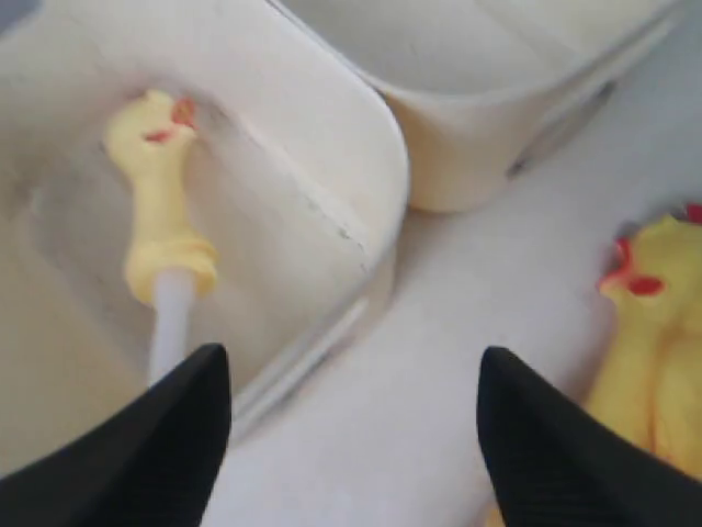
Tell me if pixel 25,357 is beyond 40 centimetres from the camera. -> No
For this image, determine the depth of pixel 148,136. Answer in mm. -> Roughly 307 millimetres
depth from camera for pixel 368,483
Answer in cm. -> Roughly 27.2 centimetres
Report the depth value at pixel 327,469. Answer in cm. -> Roughly 27.6 centimetres
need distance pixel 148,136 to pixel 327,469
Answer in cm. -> Roughly 20.5 centimetres
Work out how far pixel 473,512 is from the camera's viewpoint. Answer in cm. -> Roughly 26.2 centimetres
